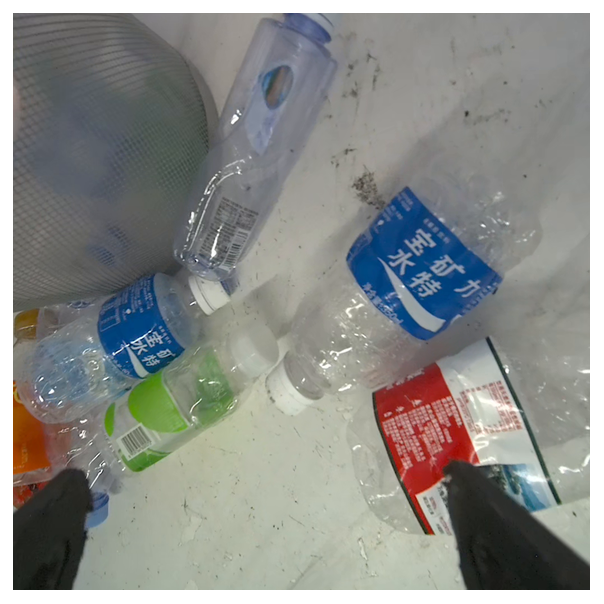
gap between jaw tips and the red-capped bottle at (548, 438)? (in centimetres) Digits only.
14.8
